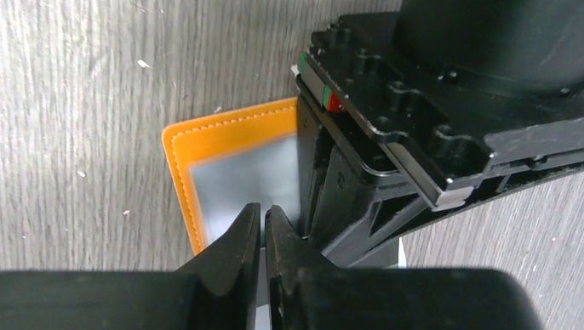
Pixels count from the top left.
**Is the separation between the spot at (186, 139) and the camera under 300 mm?**
yes

**So which is further, the spot at (6, 246) or the spot at (313, 260)?**
the spot at (6, 246)

**Estimate the distance from the camera to the spot at (162, 91).**
approximately 140 mm

